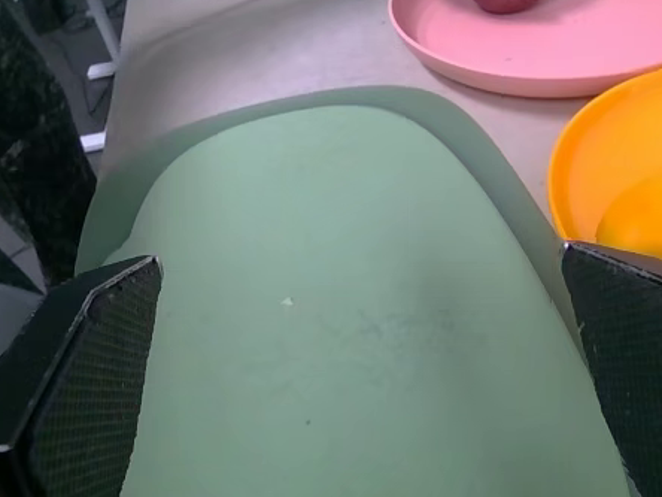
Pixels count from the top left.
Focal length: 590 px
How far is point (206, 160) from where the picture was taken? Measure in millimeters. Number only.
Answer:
314
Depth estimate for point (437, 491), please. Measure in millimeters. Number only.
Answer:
187
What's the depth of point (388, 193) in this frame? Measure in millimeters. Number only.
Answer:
278
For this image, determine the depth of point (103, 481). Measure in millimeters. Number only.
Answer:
72
